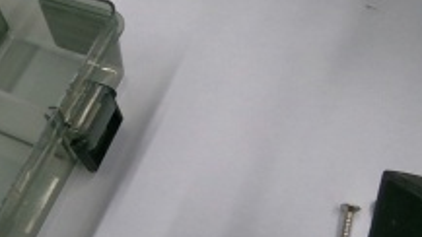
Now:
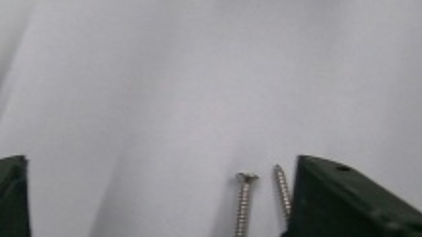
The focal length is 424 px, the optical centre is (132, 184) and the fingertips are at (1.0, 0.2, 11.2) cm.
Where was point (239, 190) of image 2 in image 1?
[343, 217]
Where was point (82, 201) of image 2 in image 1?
[211, 212]
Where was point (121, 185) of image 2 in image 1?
[244, 204]
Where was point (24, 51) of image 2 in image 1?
[173, 90]
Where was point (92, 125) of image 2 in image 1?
[223, 154]
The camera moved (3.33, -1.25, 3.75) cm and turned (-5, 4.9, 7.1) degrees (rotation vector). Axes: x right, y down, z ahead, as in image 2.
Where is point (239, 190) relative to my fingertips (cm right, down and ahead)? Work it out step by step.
Match in image 1: (343, 217)
Lens distortion: small
Corrected for the turn = (343, 217) rotated by (5, -4.9, -7.1) degrees = (300, 156)
Parallax in x = 300 - 239 = 61 px
Pixels from centre = 300 - 132 = 168 px
Depth = (focal length * move right - pixels from centre * move ahead) / parallax = (424 * 3.33 - 168 * 3.75) / 61 = (1411.92 - 630) / 61 = 781.92 / 61 = 12.8 cm
Right of the camera = (x - centre x) * depth / focal length = (239 - 132) * 12.8 / 424 = 3.2 cm
Down from the camera = (y - centre y) * depth / focal length = (190 - 184) * 12.8 / 424 = 0.2 cm
Offset = (right, down, depth) - fingertips = (3.2, 0.2, 12.8) - (1.0, 0.2, 11.2) = (2.2, 0.0, 1.6) cm
Is that point where the fingertips would close? no
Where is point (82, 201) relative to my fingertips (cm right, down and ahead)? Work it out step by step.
Match in image 1: (211, 212)
Lens distortion: small
Corrected for the turn = (211, 212) rotated by (5, -4.9, -7.1) degrees = (175, 167)
Parallax in x = 175 - 82 = 93 px
Pixels from centre = 175 - 132 = 43 px
Depth = (focal length * move right - pixels from centre * move ahead) / parallax = (424 * 3.33 - 43 * 3.75) / 93 = (1411.92 - 161.25) / 93 = 1250.67 / 93 = 13.4 cm
Right of the camera = (x - centre x) * depth / focal length = (82 - 132) * 13.4 / 424 = -1.6 cm
Down from the camera = (y - centre y) * depth / focal length = (201 - 184) * 13.4 / 424 = 0.5 cm
Offset = (right, down, depth) - fingertips = (-1.6, 0.5, 13.4) - (1.0, 0.2, 11.2) = (-2.6, 0.3, 2.2) cm
Is that point where the fingertips would close? no
